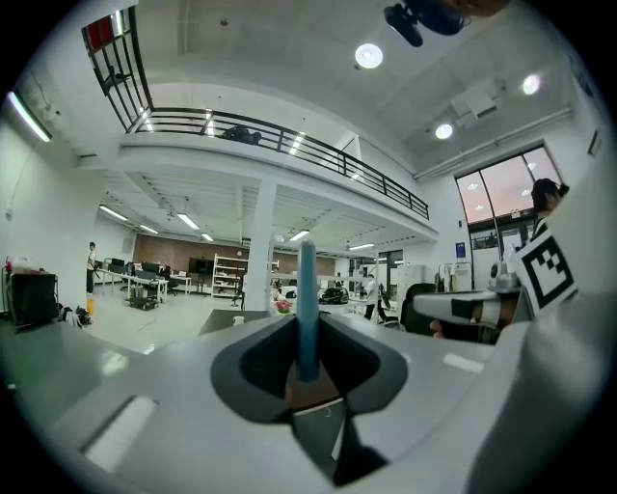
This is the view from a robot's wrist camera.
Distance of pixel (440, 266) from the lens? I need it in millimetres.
Roughly 3524 millimetres from the viewpoint.
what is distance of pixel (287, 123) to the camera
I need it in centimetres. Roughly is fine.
Depth: 384 centimetres.
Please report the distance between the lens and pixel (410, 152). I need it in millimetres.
Close to 4082 millimetres.
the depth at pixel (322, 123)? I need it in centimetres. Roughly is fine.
Approximately 370 centimetres.
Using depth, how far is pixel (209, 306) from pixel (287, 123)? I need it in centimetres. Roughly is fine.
Best guess: 633 centimetres.
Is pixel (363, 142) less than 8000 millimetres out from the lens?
Yes
